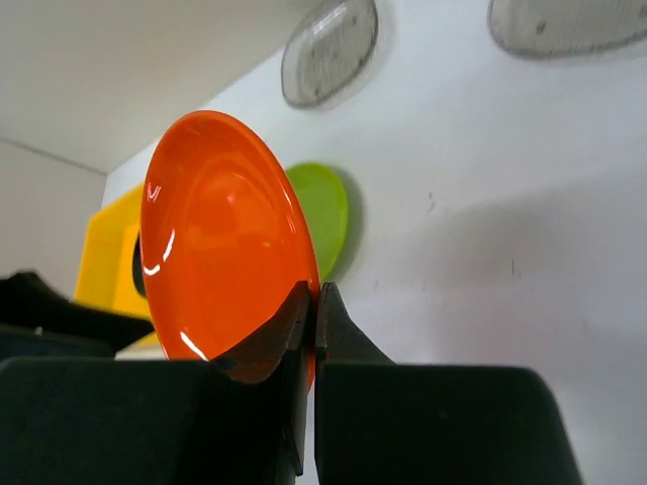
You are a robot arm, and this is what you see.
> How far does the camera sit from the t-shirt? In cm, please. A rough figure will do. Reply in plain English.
I don't see the t-shirt anywhere in the frame.
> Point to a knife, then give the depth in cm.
There isn't a knife in this view.
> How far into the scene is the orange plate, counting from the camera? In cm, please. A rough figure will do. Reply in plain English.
The camera depth at the orange plate is 20 centimetres.
